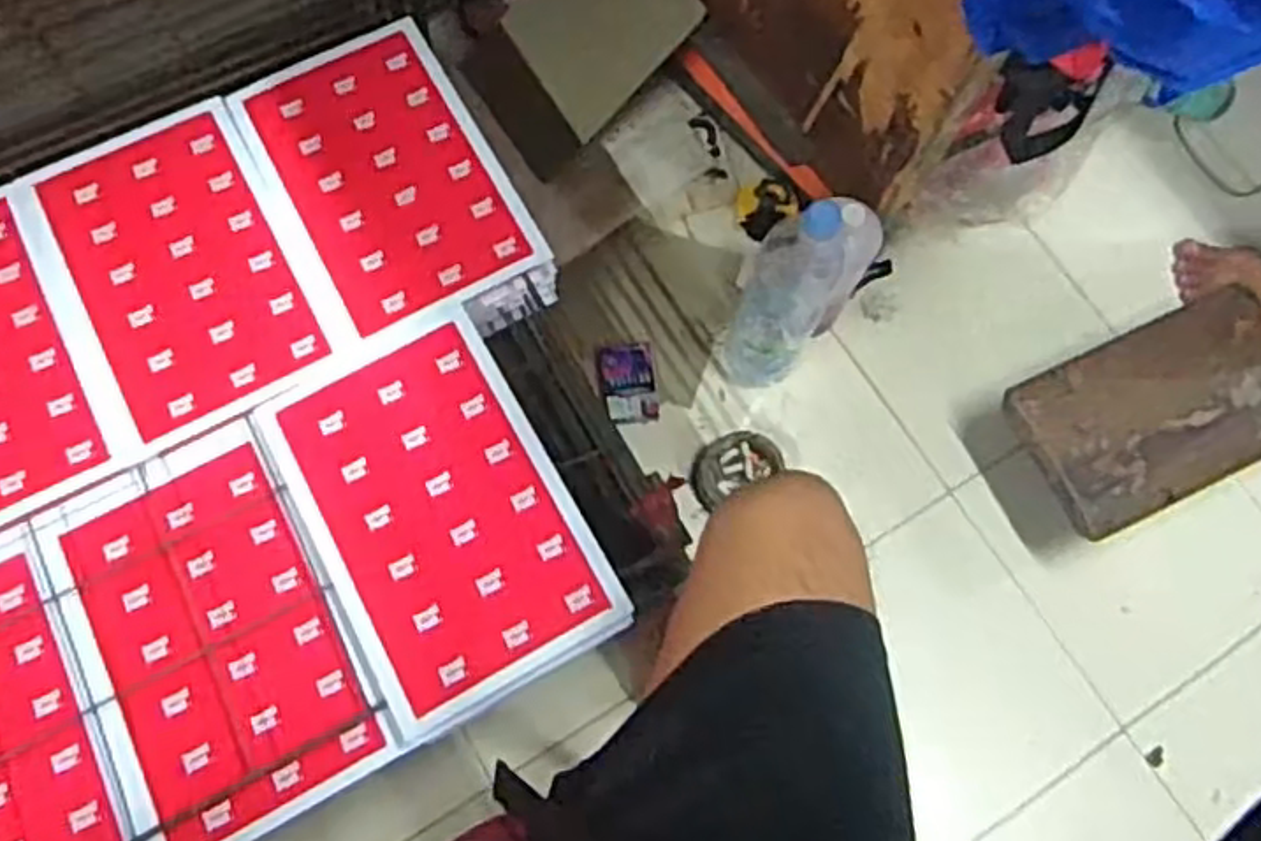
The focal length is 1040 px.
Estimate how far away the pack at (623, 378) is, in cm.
119.4
